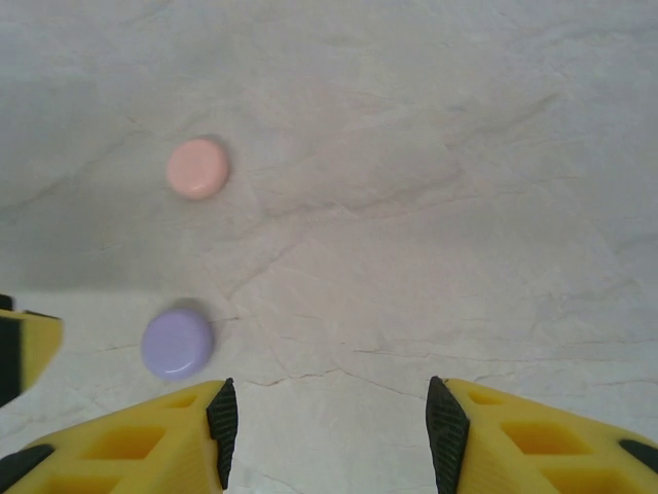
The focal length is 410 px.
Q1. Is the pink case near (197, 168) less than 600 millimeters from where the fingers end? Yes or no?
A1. Yes

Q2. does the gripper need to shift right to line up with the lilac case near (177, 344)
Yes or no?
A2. No

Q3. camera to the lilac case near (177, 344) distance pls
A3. About 277 millimeters

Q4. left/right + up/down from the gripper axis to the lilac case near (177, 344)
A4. Left: 103 millimeters / down: 109 millimeters

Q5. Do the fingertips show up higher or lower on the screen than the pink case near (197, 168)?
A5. Lower

